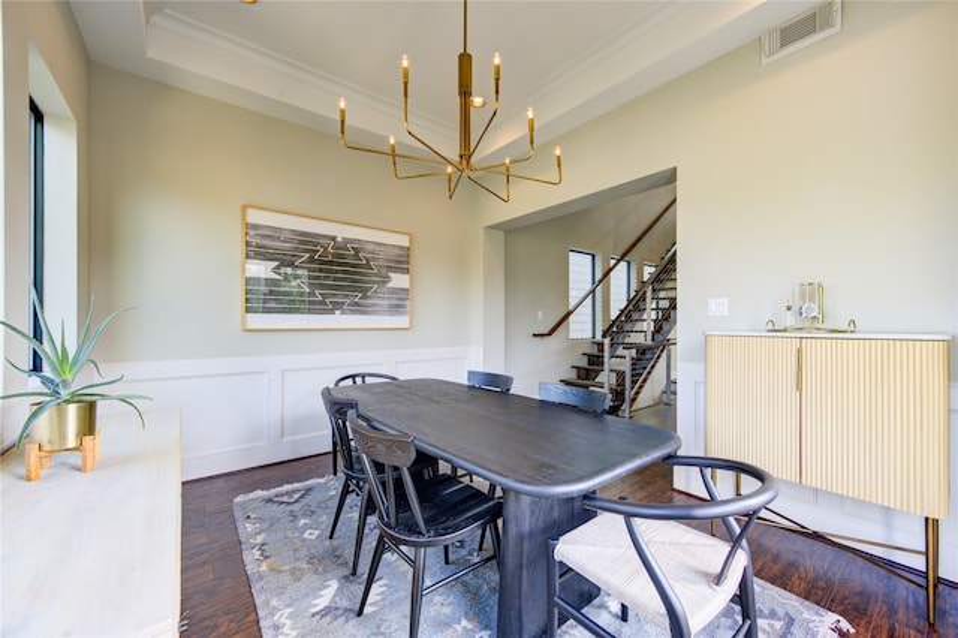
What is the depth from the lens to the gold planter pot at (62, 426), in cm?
114.1
